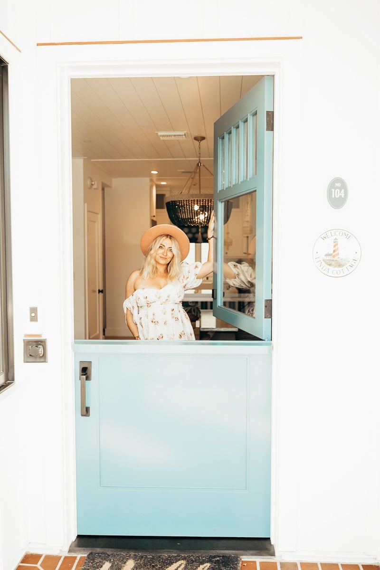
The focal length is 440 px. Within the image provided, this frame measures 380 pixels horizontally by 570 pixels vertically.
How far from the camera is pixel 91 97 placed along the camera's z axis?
11.5 feet

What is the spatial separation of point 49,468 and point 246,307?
125 cm

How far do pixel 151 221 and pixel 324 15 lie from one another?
576cm

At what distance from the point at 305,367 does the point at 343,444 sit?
39cm

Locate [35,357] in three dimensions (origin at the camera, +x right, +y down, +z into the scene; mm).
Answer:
(-708, 335, 2033)

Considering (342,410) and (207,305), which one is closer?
(342,410)

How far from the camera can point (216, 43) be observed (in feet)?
6.26

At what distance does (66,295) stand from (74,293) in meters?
4.36

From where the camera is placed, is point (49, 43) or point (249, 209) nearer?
point (49, 43)

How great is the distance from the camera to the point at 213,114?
13.0 feet

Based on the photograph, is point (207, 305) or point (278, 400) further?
point (207, 305)

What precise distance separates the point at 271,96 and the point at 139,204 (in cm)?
541

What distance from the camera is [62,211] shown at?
2.02m

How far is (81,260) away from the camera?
6180mm

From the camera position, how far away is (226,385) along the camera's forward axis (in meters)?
2.14

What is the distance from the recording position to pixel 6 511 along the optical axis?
1855mm

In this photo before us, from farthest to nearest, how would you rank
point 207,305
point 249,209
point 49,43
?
point 207,305
point 249,209
point 49,43

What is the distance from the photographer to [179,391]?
2162 mm

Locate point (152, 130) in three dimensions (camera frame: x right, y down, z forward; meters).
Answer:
(-0.39, -1.57, 4.52)

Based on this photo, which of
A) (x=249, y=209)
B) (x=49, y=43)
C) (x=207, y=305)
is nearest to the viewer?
(x=49, y=43)

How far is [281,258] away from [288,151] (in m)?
0.47

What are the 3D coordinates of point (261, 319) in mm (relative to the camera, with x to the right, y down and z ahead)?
(346, 168, 2129)

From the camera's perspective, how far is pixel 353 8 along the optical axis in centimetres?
188
